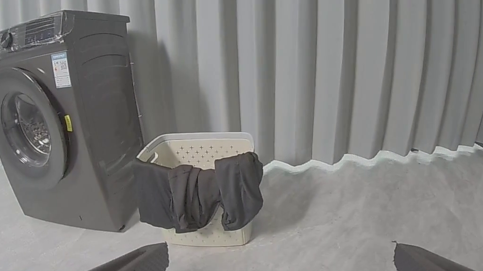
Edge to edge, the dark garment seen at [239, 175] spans 12 centimeters.
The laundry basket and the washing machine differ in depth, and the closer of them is the washing machine.
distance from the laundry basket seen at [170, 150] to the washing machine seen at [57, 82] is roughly 48 centimeters
